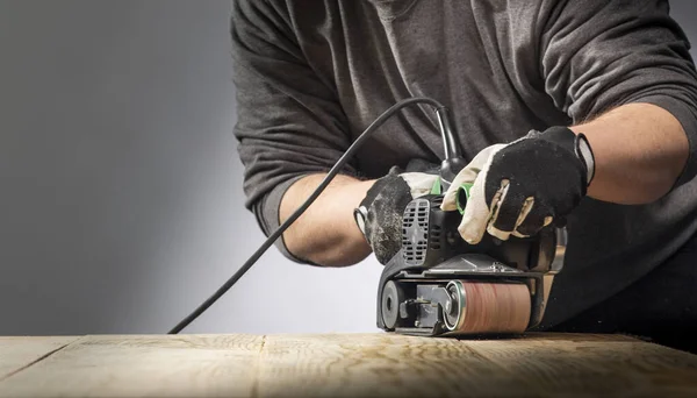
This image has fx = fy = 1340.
farther item, the sander roller drum at x=487, y=307 vs the black power cord = The black power cord
